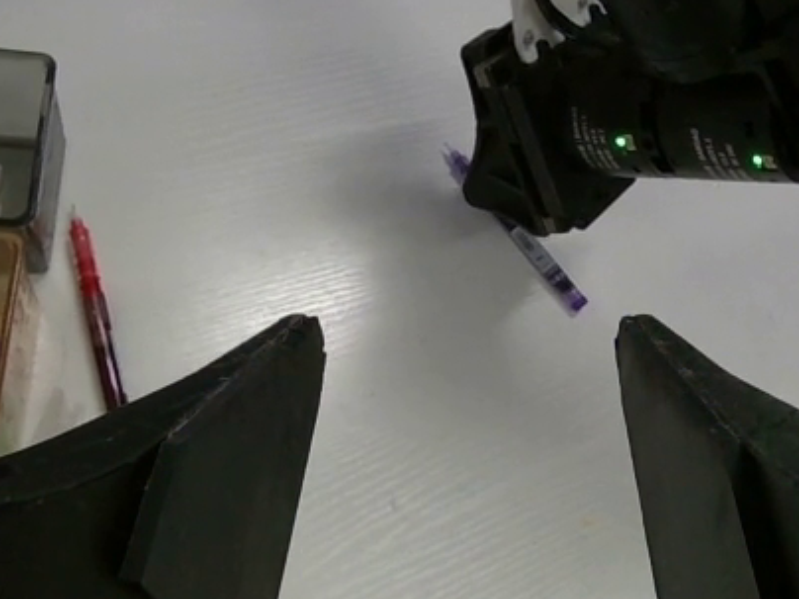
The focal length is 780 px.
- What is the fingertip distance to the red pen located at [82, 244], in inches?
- 10.8 in, roughly.
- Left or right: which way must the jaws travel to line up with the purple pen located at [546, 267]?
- right
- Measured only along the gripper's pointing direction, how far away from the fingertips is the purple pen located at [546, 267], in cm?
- 18.4 cm forward.
